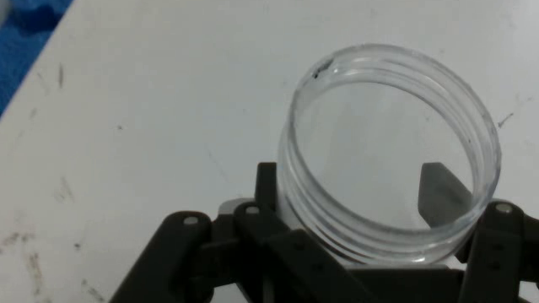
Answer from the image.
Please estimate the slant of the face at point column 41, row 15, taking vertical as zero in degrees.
About 38 degrees.
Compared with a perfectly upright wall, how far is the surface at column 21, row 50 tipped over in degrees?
About 85 degrees.
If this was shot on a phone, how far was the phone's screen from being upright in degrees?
About 58 degrees.
